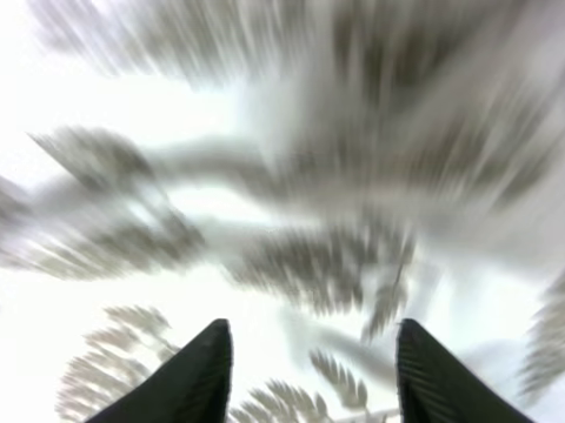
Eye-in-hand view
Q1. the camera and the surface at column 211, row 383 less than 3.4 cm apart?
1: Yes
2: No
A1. 2

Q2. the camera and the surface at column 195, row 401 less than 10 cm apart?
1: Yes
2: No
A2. 1

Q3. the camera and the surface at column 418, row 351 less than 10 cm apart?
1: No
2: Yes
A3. 2

